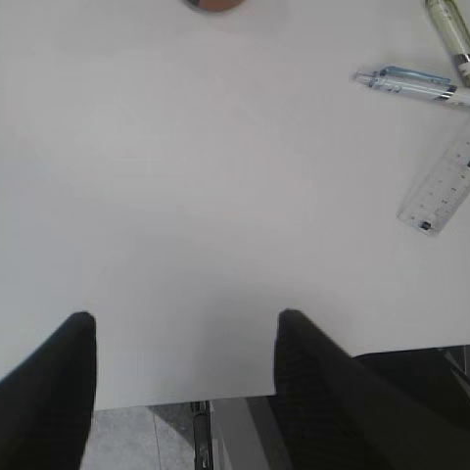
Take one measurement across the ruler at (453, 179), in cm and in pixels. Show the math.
Physical size ≈ 2.8 cm
Endpoints: (436, 166), (469, 192)
Size in the image = √((469 - 436)² + (192 - 166)²) = 42 px
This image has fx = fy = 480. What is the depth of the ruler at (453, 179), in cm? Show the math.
Depth = focal length · physical size / size in the image = 480 · 2.8 / 42 = 32.0 cm
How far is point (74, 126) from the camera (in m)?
0.34
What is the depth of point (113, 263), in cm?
34.7
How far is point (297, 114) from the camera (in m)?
0.34
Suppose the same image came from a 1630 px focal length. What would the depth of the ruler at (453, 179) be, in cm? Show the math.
Depth = focal length · physical size / size in the image = 1630 · 2.8 / 42 = 108.7 cm
